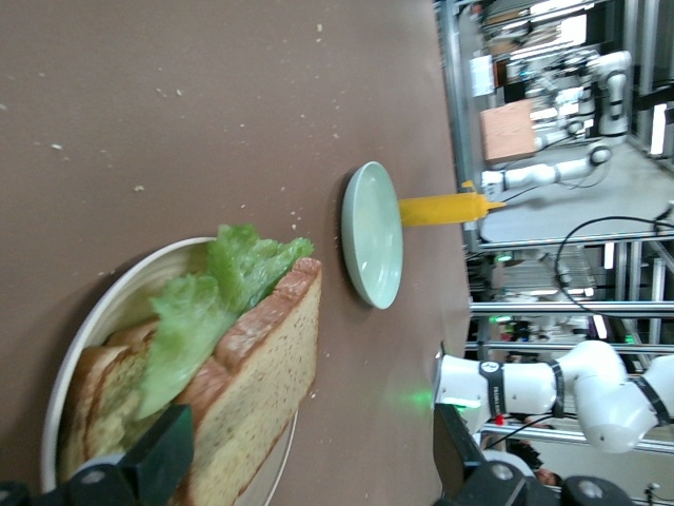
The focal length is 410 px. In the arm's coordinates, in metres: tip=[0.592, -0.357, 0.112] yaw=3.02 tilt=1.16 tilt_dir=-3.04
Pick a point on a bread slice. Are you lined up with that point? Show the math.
Bread slice: pixel (244, 395)
Going straight down, the gripper lands at: (216, 402)
Offset right in the picture: about 0.024 m
Offset up in the picture: about -0.002 m
Picture right, in the arm's axes = (cos(yaw), sin(yaw)) = (cos(3.02), sin(3.02)) = (-0.993, 0.121)
Picture up, in the arm's axes = (-sin(yaw), cos(yaw)) = (-0.121, -0.993)
Move = offset right * picture right + offset up * picture up = 0.024 * (-0.993, 0.121) + (-0.002) * (-0.121, -0.993) = (-0.024, 0.005) m
New position = tip + move = (0.592, -0.357) + (-0.024, 0.005) = (0.568, -0.352) m
Length of the move = sqrt((-0.024)^2 + 0.005^2) = 0.025 m
Lined up (within 0.02 m)? 0.025 >= 0.02, so no
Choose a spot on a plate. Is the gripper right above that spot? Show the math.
Plate: pixel (371, 213)
Going straight down, the gripper lands at: (216, 402)
Offset right in the picture: about 0.394 m
Offset up in the picture: about 0.175 m
Picture right, in the arm's axes = (cos(yaw), sin(yaw)) = (cos(3.02), sin(3.02)) = (-0.993, 0.121)
Picture up, in the arm's axes = (-sin(yaw), cos(yaw)) = (-0.121, -0.993)
Move = offset right * picture right + offset up * picture up = 0.394 * (-0.993, 0.121) + 0.175 * (-0.121, -0.993) = (-0.412, -0.126) m
New position = tip + move = (0.592, -0.357) + (-0.412, -0.126) = (0.180, -0.483) m
Length of the move = sqrt((-0.412)^2 + (-0.126)^2) = 0.431 m
Lined up (within 0.02 m)? 0.431 >= 0.02, so no
